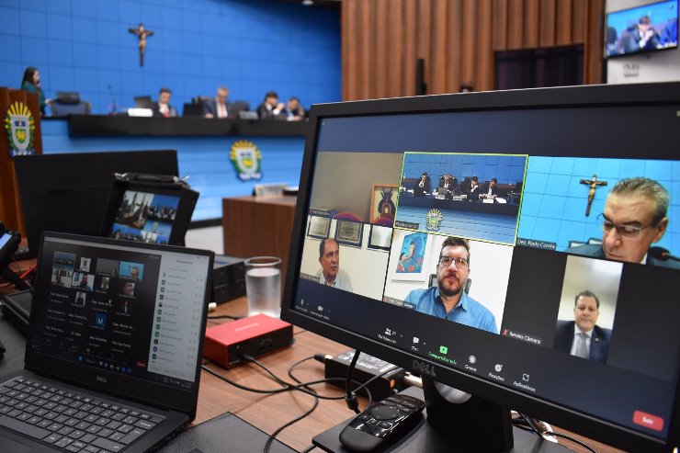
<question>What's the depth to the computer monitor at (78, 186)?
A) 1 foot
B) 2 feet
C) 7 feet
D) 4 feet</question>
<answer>C)</answer>
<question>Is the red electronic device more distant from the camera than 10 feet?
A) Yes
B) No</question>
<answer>B)</answer>
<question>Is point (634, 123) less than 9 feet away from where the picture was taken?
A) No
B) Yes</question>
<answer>B)</answer>
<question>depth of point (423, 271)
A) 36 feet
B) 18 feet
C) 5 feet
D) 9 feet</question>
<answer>C)</answer>
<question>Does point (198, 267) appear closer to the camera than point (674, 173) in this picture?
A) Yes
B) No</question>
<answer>B)</answer>
